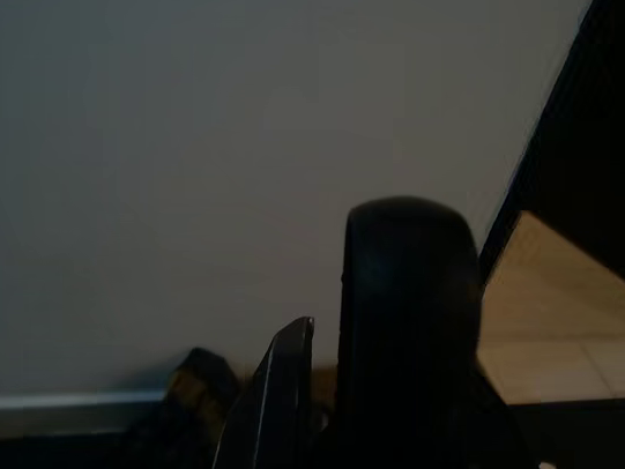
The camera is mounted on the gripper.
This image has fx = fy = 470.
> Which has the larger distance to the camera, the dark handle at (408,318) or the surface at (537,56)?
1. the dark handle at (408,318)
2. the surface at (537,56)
2
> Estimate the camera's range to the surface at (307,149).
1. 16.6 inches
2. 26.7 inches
1
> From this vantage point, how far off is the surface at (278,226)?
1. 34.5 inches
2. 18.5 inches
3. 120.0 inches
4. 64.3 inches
2
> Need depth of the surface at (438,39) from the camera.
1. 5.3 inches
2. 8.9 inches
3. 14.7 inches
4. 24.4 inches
3
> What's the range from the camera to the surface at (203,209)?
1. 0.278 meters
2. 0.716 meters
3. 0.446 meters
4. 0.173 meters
3
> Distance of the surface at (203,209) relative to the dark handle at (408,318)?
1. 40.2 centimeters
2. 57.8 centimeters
1
